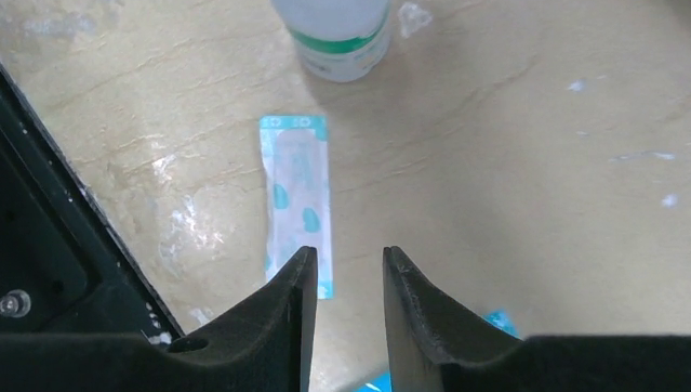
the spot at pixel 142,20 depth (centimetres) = 23.3
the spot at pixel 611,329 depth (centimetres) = 22.1
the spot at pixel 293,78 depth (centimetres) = 23.0
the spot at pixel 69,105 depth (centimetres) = 23.4
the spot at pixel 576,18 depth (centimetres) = 22.5
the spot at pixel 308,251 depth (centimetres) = 14.3
